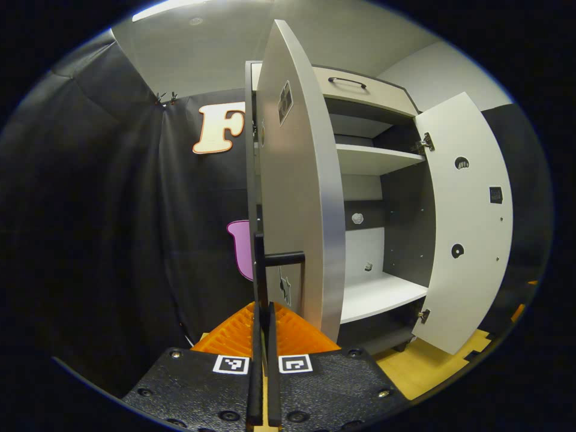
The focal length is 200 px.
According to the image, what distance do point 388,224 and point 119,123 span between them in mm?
977

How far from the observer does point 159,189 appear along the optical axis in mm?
601

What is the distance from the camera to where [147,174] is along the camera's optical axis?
20.86 inches

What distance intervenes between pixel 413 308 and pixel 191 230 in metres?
0.840

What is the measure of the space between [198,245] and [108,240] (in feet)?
1.110

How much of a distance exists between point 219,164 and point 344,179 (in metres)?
0.452

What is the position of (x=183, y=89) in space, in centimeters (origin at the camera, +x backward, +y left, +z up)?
(-63.8, 47.8, 71.5)

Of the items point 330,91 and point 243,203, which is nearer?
point 330,91

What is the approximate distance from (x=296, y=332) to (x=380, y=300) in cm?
46.6

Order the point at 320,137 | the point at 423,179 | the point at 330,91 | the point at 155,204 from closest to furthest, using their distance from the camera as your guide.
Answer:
the point at 320,137
the point at 330,91
the point at 423,179
the point at 155,204

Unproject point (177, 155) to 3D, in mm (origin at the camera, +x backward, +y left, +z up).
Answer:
(-618, 420, 274)

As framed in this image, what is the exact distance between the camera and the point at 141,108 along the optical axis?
431mm

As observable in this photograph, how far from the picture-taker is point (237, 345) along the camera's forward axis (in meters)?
0.073

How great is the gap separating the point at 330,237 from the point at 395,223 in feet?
2.015

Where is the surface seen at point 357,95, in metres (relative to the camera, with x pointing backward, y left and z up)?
(-0.364, -0.184, 0.337)

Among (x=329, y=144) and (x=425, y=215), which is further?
(x=425, y=215)

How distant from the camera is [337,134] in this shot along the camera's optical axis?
0.617 metres

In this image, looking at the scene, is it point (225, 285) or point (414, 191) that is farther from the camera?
point (225, 285)

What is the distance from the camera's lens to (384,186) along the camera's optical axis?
64.6 centimetres

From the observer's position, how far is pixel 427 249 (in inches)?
17.64

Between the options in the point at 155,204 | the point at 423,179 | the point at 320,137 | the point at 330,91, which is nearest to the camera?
the point at 320,137

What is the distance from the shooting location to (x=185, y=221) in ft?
2.042

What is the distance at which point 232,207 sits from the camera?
0.655m
